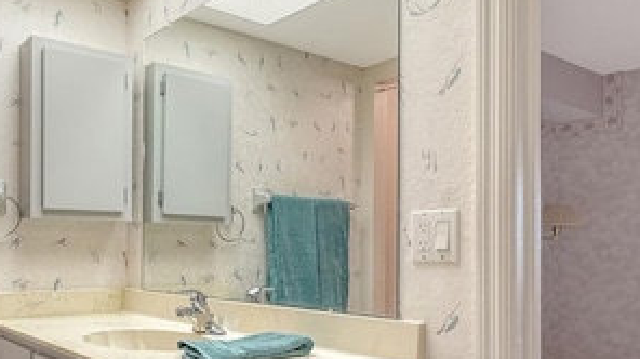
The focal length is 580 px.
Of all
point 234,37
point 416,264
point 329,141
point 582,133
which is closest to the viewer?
point 416,264

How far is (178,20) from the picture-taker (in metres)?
2.31

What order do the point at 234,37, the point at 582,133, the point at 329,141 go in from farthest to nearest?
the point at 582,133 → the point at 234,37 → the point at 329,141

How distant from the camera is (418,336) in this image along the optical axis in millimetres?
1431

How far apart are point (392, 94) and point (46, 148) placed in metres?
1.36

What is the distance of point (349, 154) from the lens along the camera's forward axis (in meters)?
1.73

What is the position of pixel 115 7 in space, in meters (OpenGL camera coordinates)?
(-0.93, 0.77, -2.56)

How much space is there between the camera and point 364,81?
1.71m

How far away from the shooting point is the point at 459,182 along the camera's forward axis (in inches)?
56.5

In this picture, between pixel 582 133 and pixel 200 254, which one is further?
pixel 582 133

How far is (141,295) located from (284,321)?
2.81ft

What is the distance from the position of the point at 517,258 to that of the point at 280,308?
2.43ft

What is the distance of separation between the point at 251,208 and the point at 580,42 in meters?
3.13

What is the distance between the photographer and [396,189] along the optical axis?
157 cm

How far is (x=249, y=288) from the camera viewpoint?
1.94 m

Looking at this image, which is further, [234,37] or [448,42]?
[234,37]

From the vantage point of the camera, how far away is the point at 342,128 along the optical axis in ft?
5.79

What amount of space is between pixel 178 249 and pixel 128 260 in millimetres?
367

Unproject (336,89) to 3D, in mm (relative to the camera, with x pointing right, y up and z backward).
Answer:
(31, 261, -1795)

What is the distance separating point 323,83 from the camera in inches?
73.0

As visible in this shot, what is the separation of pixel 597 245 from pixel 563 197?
0.47 metres

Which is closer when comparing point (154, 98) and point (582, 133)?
point (154, 98)

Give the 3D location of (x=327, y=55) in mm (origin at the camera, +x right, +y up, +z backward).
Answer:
(5, 375, -1858)
